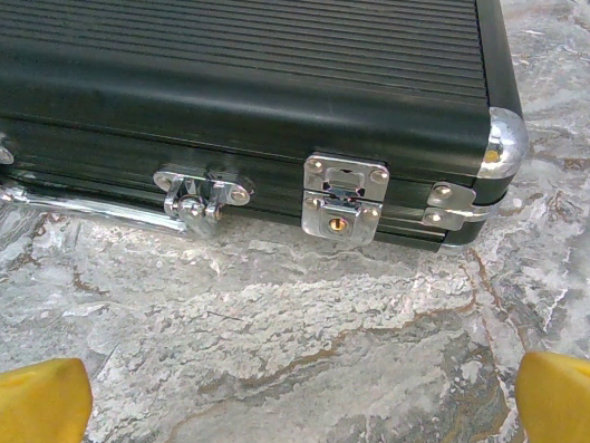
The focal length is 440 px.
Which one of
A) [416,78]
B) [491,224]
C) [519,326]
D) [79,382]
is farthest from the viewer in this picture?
[491,224]

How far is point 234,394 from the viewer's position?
14.7cm

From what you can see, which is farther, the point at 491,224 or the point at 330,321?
the point at 491,224

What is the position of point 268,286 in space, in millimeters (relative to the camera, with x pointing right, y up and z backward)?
(-10, -25, -172)

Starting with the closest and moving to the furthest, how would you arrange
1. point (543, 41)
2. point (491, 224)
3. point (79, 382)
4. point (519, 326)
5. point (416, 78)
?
1. point (79, 382)
2. point (416, 78)
3. point (519, 326)
4. point (491, 224)
5. point (543, 41)

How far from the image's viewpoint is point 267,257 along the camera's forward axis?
0.179m

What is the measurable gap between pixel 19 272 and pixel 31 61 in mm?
82

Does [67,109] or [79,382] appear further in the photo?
[67,109]

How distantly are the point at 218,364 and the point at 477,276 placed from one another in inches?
4.21

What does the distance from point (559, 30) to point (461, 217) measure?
230 mm

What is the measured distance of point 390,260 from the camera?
7.04 inches

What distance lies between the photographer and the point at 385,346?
0.518ft

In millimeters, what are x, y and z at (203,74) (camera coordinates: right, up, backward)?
(-29, 47, -139)

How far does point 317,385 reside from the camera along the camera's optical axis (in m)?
0.149

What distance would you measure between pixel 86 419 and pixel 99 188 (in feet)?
0.335

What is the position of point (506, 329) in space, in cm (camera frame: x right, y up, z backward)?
(7.9, -4.0, -16.2)

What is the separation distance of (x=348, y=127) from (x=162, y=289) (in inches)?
3.75

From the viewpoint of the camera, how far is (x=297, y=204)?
15.7cm

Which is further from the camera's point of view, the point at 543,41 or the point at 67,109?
the point at 543,41

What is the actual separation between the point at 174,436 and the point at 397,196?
0.105 metres

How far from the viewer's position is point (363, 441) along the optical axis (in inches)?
5.49

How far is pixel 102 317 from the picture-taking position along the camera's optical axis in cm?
16.3

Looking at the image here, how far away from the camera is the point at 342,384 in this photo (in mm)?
150
